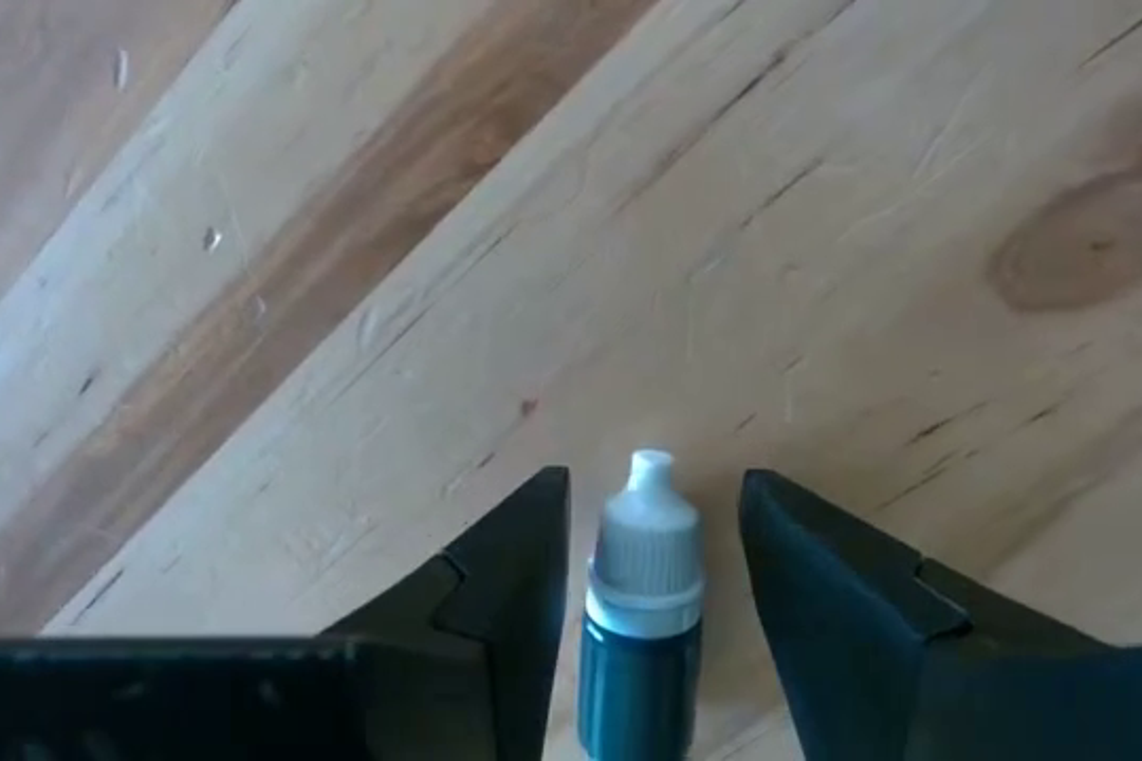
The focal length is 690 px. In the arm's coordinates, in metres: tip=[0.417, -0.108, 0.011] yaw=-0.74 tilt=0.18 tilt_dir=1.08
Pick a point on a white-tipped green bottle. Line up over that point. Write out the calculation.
White-tipped green bottle: at (648, 578)
Spot straight below the gripper: (670, 504)
Error right in the image ≈ -0.004 m
Error up in the image ≈ -0.006 m
Image right, in the arm's axes = (cos(yaw), sin(yaw)) = (cos(-0.74), sin(-0.74)) = (0.738, -0.674)
Image up, in the arm's axes = (-sin(yaw), cos(yaw)) = (0.674, 0.738)
Move = error right × image right + error up × image up = -0.004 × (0.738, -0.674) + (-0.006) × (0.674, 0.738) = (-0.007, -0.002) m
Goal = tip + move = (0.417, -0.108) + (-0.007, -0.002) = (0.410, -0.110) m
Distance to move = √((-0.007)² + (-0.002)²) = 0.007 m
Already lined up (within 0.02 m)? 0.007 < 0.02, so yes
